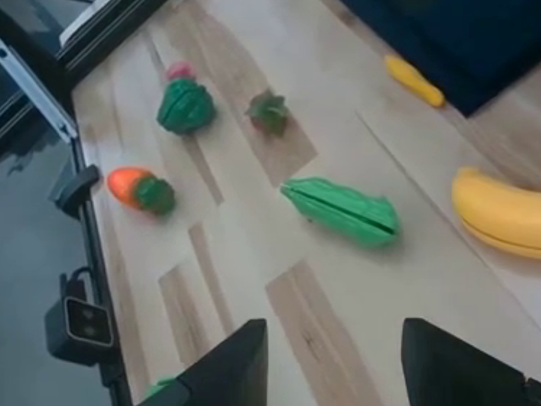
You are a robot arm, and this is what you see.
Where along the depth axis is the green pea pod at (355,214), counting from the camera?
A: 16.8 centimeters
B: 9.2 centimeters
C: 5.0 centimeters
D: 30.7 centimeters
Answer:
D
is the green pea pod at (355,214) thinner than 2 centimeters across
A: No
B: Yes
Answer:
A
